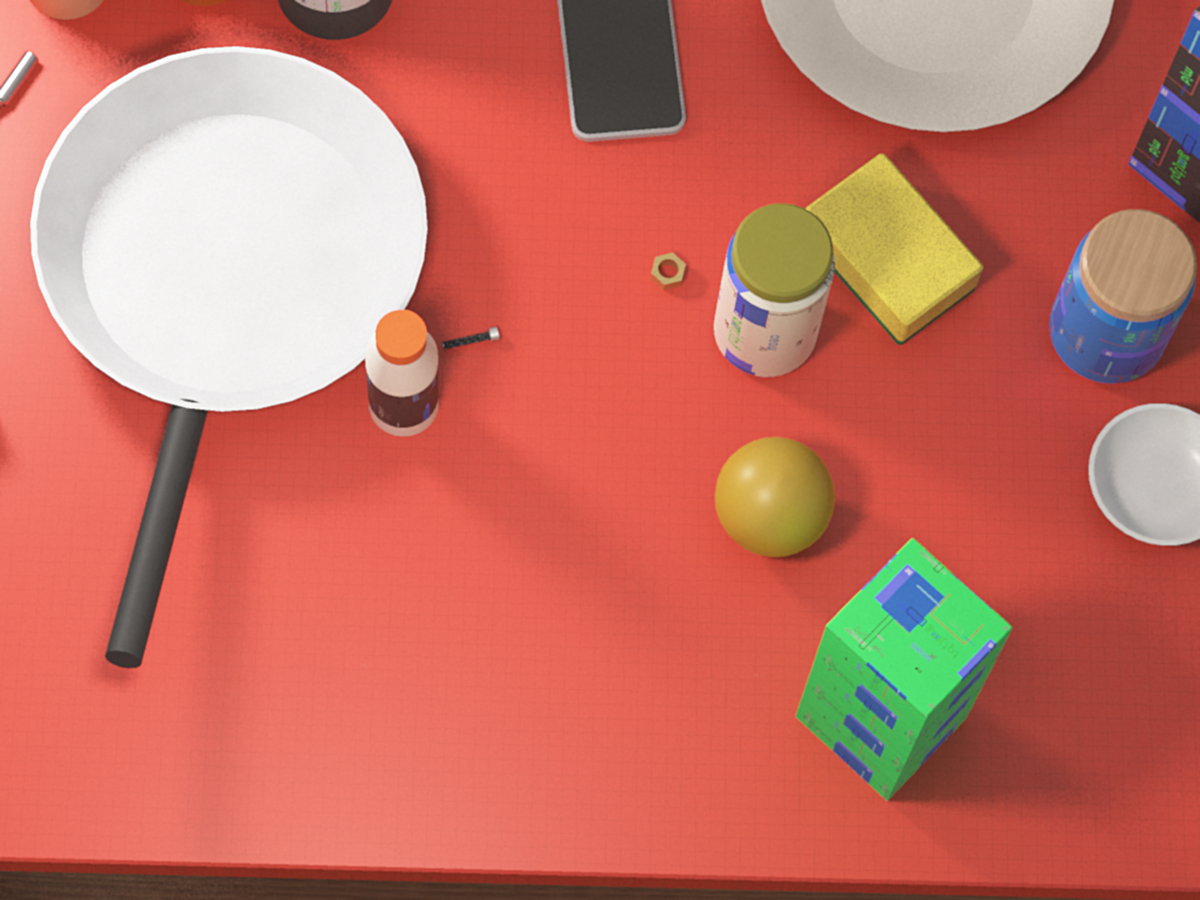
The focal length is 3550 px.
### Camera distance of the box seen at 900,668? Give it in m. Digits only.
1.93

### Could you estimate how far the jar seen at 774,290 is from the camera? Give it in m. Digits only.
2.06

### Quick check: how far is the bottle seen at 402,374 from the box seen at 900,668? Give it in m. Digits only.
0.36

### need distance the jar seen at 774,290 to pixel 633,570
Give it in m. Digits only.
0.20

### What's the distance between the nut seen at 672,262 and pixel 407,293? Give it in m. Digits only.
0.17

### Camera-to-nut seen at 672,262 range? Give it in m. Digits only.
2.20

